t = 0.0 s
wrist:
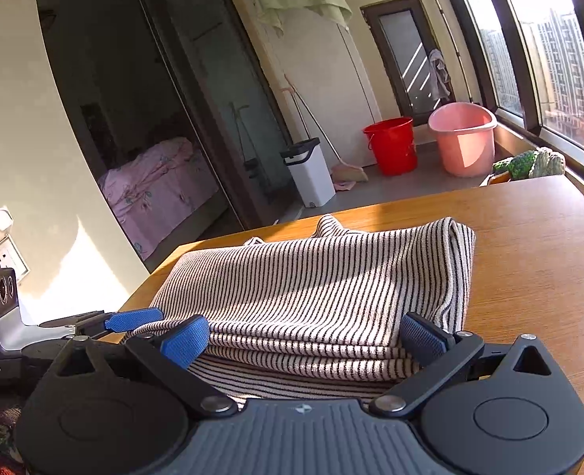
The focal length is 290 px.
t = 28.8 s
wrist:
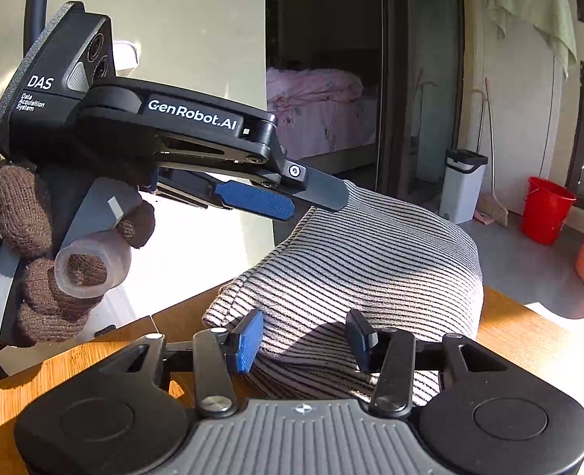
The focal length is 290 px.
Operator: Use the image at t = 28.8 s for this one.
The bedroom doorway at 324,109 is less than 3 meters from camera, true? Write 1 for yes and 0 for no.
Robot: 1
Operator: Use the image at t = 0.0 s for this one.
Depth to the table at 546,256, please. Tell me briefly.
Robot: Close to 0.16 meters.
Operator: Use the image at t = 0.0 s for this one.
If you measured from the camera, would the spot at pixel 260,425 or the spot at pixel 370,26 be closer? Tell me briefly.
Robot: The spot at pixel 260,425, it seems.
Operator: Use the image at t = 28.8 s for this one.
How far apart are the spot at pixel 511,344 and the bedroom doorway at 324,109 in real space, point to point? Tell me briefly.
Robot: approx 1.71 meters
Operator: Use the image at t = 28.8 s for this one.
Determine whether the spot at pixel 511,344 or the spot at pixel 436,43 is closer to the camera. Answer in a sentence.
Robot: The spot at pixel 511,344 is closer.
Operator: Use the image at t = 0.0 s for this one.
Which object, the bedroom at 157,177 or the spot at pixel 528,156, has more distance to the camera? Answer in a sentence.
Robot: That's the bedroom at 157,177.
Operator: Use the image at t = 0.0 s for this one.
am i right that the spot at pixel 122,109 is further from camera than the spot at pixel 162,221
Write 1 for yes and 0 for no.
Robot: 0
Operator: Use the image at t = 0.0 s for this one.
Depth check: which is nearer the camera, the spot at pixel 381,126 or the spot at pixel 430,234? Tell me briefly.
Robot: The spot at pixel 430,234, by the look of it.
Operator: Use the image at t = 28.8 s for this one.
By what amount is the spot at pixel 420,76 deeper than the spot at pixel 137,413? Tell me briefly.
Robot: Around 1.55 meters deeper.
